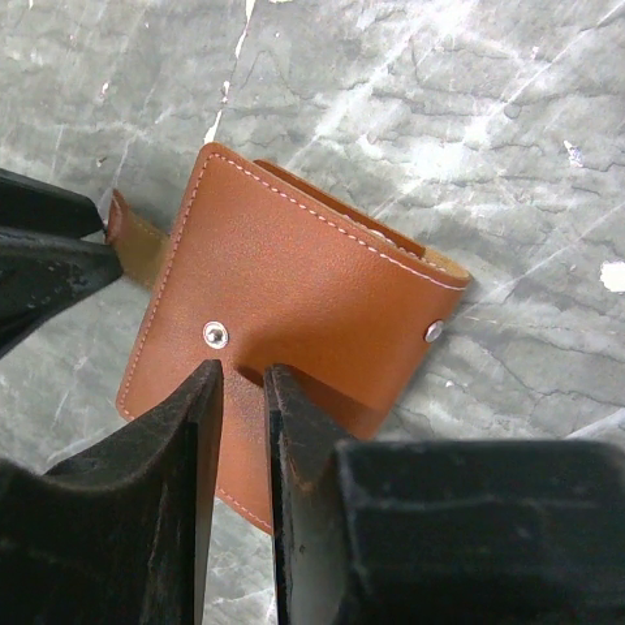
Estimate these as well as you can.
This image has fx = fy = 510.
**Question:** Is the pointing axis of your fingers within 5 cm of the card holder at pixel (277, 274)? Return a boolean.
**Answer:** true

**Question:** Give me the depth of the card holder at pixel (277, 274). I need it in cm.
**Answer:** about 14 cm

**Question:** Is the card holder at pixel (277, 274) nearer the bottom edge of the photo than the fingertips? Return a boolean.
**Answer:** false

